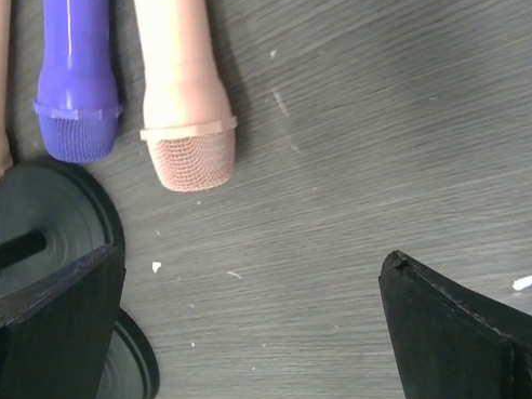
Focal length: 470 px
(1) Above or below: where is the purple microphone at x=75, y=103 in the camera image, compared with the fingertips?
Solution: above
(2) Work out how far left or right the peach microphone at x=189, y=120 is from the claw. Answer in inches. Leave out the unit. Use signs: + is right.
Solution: -1.2
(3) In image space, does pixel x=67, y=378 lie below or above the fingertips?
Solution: below
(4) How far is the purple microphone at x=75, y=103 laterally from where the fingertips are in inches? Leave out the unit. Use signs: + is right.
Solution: -3.9
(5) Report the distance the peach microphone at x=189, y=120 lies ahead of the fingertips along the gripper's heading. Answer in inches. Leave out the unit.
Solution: 3.6
